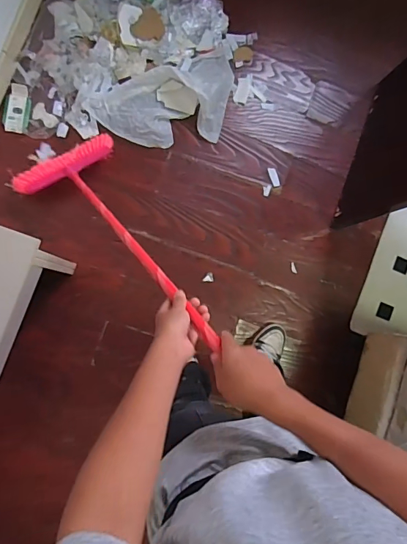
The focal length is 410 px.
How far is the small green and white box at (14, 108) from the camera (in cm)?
131.5
